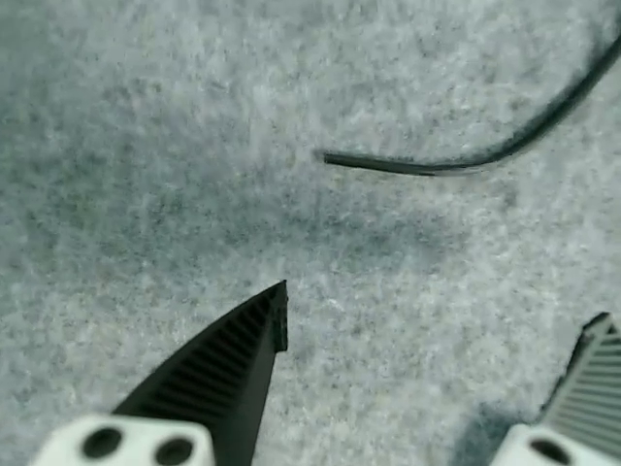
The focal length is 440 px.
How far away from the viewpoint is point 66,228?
15.1 centimetres

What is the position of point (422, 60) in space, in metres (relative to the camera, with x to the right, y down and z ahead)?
(0.034, -0.053, 0.135)

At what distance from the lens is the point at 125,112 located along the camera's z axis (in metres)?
0.143

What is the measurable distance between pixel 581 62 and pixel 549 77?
0.010 meters

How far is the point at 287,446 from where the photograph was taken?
0.521 feet

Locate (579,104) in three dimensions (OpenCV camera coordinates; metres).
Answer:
(0.082, -0.040, 0.134)

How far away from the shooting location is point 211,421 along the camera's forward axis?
82mm

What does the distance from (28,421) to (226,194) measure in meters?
0.116

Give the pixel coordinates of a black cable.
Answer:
(457, 165)

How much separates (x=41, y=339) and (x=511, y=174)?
171 millimetres

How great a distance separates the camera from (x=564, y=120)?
135 millimetres

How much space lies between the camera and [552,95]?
13.4cm

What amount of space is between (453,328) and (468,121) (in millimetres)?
68

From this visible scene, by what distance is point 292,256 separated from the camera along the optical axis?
5.80 inches

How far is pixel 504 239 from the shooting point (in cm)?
14.2
